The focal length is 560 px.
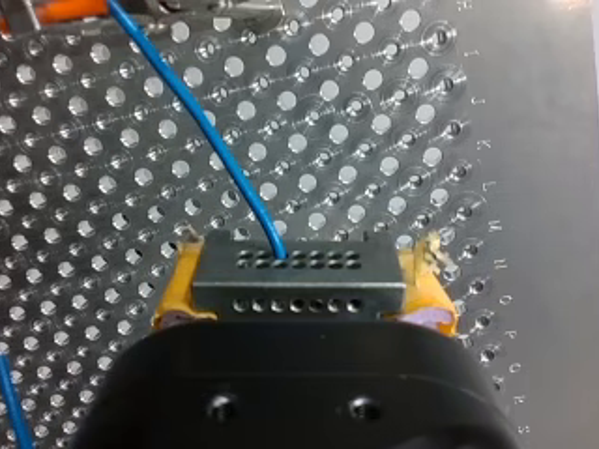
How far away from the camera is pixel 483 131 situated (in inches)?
10.13

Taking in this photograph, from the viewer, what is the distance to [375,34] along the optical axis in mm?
248

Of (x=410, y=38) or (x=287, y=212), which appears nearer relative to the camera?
(x=410, y=38)

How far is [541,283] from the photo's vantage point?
0.916 feet

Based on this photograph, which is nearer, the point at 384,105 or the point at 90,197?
the point at 384,105

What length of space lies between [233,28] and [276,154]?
0.06 m

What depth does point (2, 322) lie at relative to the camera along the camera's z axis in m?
0.32

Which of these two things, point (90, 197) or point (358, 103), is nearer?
point (358, 103)

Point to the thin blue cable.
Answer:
(189,103)

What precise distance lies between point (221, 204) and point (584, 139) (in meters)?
0.17

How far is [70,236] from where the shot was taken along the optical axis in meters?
0.30

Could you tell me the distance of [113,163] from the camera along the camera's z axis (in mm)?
283

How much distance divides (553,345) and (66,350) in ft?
0.88

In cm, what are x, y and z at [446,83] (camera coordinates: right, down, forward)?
(6.6, -6.3, 25.2)

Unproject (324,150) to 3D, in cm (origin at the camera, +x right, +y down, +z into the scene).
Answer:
(1.2, -3.5, 26.8)

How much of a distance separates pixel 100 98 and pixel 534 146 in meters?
0.20

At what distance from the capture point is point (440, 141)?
0.855 ft

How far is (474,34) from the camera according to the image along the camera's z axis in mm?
244
